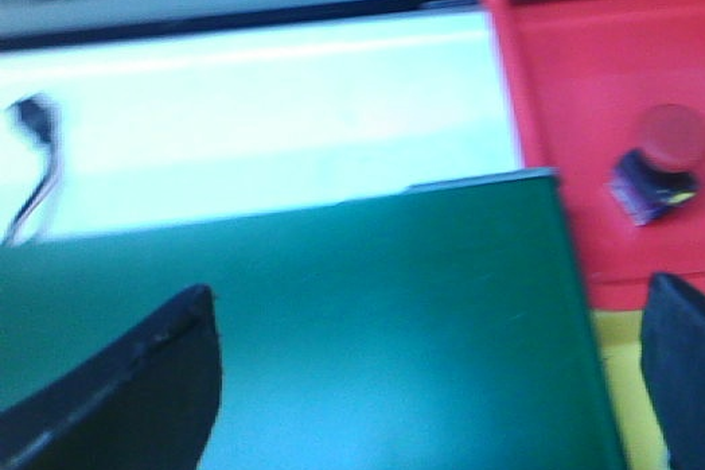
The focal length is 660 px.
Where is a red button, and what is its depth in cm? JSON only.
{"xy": [674, 136], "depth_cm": 33.3}
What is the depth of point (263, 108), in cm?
44.1
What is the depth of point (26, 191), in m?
0.417
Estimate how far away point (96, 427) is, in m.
0.076
